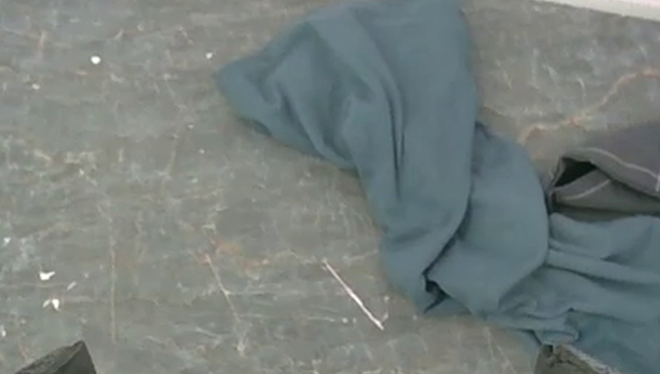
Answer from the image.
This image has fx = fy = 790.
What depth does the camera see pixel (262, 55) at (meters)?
0.652 meters.

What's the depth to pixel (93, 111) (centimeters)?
66.0 centimeters.

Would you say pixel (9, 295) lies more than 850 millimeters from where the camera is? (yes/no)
No.

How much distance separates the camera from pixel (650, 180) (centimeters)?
55.1 centimeters.

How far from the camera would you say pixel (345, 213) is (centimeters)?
60.6 centimeters.

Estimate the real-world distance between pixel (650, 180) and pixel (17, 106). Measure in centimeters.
50.3 centimeters.

